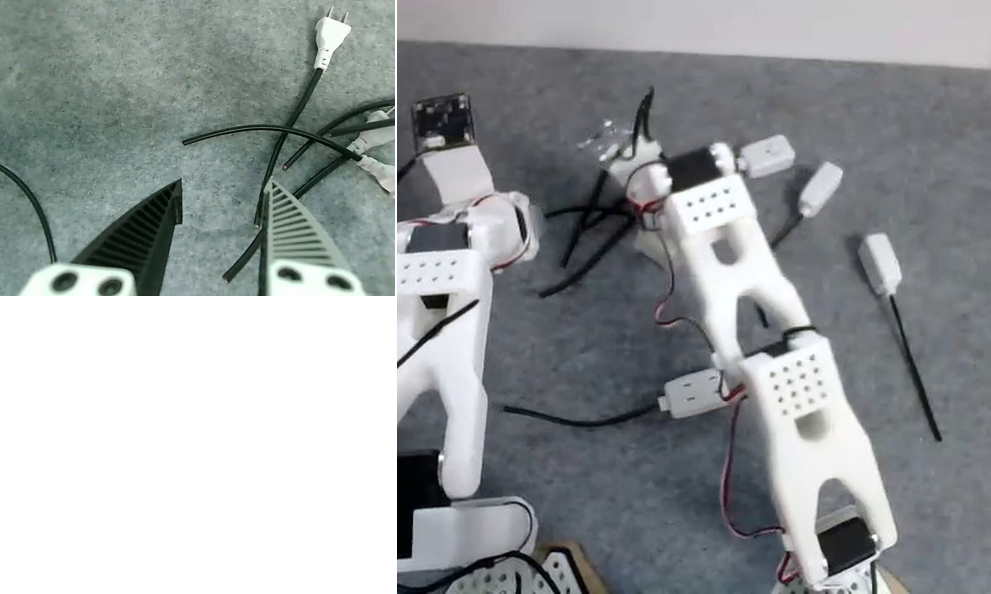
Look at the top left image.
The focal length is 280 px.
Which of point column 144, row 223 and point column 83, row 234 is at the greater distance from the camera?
point column 83, row 234
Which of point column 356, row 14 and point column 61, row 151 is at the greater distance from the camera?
point column 356, row 14
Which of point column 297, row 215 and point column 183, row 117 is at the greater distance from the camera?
point column 183, row 117
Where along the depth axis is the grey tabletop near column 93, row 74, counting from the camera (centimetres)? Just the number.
20.2
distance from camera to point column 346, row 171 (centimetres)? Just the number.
19.9
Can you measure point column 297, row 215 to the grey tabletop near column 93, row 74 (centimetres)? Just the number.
17.0
